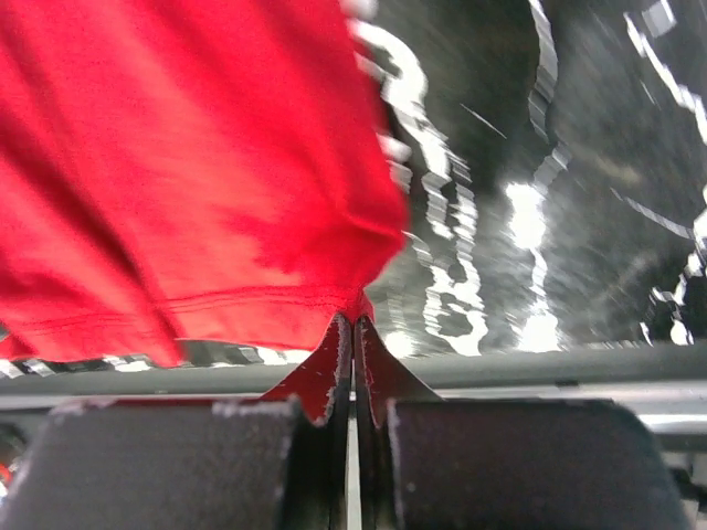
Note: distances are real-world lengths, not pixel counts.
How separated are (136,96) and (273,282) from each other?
9.1 centimetres

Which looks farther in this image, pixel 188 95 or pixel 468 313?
pixel 468 313

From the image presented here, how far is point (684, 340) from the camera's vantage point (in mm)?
171

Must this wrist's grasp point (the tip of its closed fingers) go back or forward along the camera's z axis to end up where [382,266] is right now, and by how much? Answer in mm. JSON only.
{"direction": "forward", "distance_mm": 33}

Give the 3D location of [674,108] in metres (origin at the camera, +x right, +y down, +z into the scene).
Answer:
(0.097, -0.049, 0.131)

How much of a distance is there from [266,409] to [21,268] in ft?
0.82

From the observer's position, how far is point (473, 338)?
0.20 metres

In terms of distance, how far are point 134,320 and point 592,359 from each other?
0.736 ft

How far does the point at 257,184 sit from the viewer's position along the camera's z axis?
172 mm

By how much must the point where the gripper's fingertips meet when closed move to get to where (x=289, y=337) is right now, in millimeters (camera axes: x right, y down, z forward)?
(-31, 13, 59)

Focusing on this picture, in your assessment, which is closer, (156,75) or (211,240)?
(156,75)

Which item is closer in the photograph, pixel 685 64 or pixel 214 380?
pixel 685 64

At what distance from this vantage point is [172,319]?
0.22m

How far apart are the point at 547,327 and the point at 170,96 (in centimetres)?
17.6

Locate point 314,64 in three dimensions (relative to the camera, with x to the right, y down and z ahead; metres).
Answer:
(-0.015, -0.070, 0.146)

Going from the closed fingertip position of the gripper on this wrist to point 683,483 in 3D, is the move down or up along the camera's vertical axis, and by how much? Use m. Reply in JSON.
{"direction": "down", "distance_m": 0.080}

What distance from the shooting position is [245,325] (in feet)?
0.70

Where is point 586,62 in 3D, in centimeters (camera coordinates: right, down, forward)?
(7.0, -6.3, 13.0)

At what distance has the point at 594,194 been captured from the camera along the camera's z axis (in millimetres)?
150

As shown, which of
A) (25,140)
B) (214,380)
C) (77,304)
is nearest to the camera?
(25,140)

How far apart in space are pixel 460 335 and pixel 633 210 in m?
0.09

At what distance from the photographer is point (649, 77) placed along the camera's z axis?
5.06 inches

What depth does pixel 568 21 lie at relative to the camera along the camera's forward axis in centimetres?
12.6

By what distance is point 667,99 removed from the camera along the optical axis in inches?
5.13

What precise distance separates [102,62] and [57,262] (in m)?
0.11

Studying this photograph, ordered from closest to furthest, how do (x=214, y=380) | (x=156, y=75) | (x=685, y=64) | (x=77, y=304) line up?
(x=685, y=64) → (x=156, y=75) → (x=77, y=304) → (x=214, y=380)

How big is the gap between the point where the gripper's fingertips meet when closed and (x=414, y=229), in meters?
0.05
